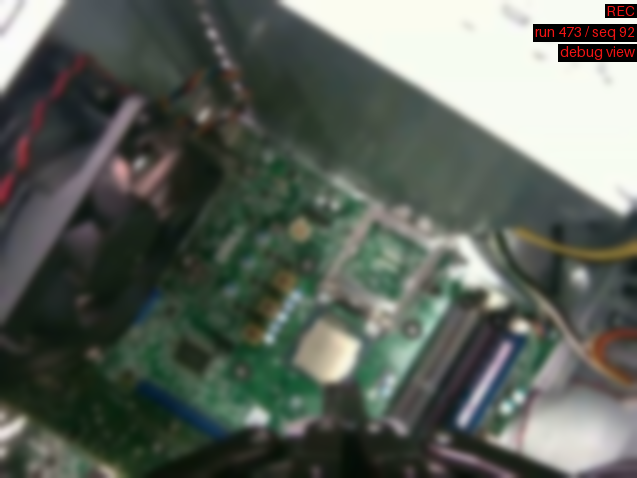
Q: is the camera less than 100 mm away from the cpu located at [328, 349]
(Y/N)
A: N
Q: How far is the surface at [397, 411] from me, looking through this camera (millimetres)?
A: That's 235 mm.
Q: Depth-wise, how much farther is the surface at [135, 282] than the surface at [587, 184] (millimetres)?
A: It's 80 mm deeper.
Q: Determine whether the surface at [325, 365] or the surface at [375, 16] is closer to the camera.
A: The surface at [375, 16] is nearer.
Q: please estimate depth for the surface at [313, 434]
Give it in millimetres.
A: Roughly 101 mm.
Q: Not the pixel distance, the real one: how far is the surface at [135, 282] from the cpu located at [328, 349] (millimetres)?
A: About 113 mm.
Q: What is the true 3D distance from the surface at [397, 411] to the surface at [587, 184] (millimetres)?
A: Roughly 179 mm.
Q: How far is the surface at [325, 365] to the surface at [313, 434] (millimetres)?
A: Just about 133 mm.
